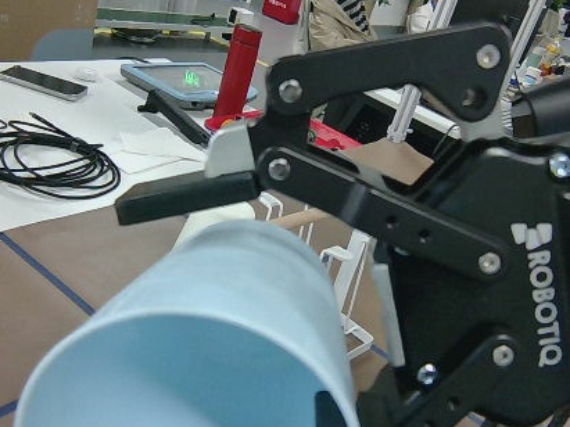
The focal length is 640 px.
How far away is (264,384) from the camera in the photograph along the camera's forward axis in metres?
0.19

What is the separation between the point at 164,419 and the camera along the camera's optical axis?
17.5 centimetres

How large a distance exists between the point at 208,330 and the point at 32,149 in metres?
1.00

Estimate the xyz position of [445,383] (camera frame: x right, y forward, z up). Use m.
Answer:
(0.042, 0.167, -0.044)

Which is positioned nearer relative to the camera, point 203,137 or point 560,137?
point 560,137

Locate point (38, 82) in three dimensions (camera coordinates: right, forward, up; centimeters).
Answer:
(-51.0, 134.8, 27.2)

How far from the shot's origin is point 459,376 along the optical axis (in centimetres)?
16.7

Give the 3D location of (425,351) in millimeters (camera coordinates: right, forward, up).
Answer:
(38, 172, -37)

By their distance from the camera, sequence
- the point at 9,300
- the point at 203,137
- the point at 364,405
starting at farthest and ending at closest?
the point at 203,137 > the point at 9,300 > the point at 364,405

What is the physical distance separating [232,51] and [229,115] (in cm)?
13.7

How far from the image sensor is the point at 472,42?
0.15 m

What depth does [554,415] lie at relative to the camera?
0.570 feet

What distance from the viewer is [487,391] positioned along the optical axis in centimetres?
16.7

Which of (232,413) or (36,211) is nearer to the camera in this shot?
(232,413)

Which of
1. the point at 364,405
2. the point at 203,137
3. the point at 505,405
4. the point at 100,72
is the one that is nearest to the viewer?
the point at 364,405

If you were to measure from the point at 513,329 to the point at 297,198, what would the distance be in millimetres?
67

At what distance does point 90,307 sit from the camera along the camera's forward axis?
0.68 metres

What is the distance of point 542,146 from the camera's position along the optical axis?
16.1cm

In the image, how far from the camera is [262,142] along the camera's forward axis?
161mm

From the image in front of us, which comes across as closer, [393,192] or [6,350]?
[393,192]

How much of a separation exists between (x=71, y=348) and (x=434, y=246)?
91mm

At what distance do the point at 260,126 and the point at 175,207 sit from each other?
0.03 metres

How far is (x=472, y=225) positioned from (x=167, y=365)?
0.09 m
